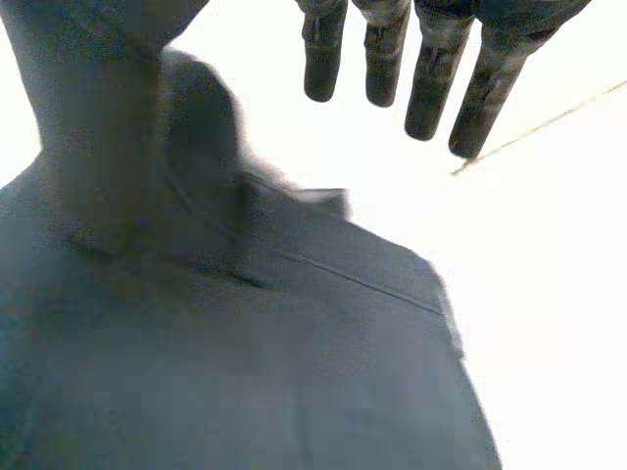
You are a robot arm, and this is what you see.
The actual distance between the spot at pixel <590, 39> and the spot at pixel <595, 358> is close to 0.559 m.
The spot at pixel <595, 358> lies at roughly 0.509 m from the camera.
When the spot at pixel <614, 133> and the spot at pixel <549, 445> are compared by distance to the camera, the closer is the spot at pixel <549, 445>.
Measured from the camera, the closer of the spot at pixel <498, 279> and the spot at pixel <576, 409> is the spot at pixel <576, 409>.
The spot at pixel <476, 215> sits 0.753 m from the camera.
